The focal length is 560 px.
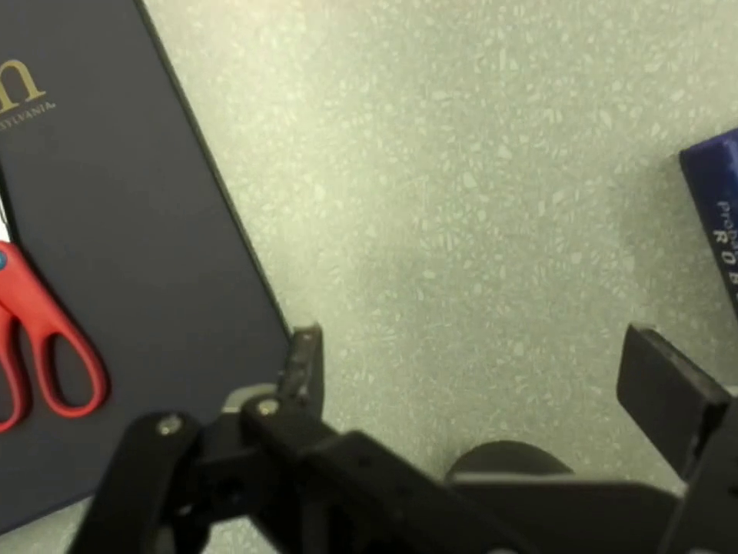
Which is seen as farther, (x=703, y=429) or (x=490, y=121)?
(x=490, y=121)

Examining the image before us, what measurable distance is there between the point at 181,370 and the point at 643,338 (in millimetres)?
220

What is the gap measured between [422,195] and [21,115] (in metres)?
0.20

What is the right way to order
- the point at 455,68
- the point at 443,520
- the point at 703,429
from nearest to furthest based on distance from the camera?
the point at 443,520 → the point at 703,429 → the point at 455,68

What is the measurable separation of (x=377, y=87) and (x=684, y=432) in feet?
0.69

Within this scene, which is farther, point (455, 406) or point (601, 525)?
point (455, 406)

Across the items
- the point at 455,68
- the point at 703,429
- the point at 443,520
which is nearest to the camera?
the point at 443,520

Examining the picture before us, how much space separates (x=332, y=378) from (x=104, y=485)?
208 millimetres

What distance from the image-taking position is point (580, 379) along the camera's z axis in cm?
29.0

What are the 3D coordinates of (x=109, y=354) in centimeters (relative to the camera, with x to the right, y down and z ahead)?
(-13.2, 3.9, 28.6)

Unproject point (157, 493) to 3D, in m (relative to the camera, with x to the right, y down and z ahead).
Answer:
(-0.034, 0.035, 0.090)

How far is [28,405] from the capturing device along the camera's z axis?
284 mm

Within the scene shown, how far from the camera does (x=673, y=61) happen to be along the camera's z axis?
270 mm

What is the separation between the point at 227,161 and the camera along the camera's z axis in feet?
0.94

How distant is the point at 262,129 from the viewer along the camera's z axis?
28.5 cm

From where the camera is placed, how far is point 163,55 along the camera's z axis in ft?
0.92

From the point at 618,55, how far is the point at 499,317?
0.14m

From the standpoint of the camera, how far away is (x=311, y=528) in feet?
0.32

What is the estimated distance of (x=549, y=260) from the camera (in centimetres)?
28.4

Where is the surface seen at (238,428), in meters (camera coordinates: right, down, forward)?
(-0.027, 0.031, 0.115)

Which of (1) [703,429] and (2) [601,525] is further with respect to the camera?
(1) [703,429]

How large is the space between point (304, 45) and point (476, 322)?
163 millimetres

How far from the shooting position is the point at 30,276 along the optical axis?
0.899 ft
